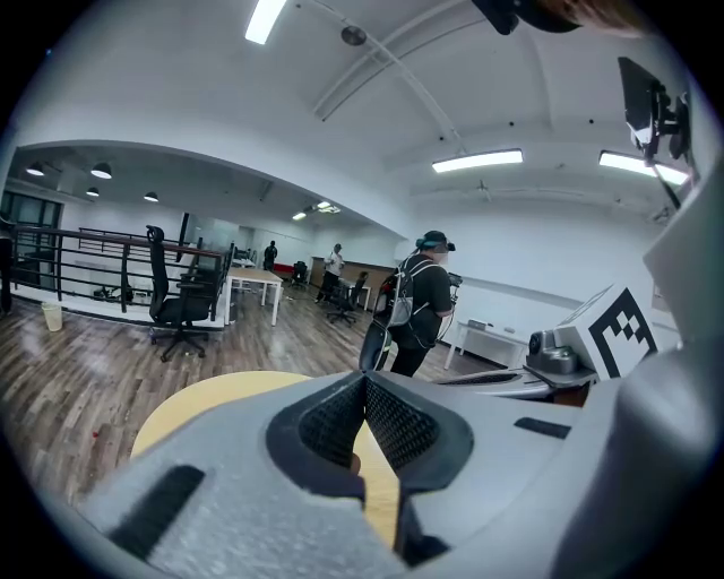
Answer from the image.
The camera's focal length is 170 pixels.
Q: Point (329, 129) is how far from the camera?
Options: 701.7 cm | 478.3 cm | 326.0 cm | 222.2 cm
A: 222.2 cm
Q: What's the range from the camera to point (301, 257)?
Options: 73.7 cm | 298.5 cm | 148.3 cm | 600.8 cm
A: 600.8 cm
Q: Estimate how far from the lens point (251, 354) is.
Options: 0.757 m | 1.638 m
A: 1.638 m
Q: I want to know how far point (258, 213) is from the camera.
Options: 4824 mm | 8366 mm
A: 4824 mm
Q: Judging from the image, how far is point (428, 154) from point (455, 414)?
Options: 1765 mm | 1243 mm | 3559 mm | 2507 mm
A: 3559 mm
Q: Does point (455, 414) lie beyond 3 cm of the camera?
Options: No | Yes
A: Yes
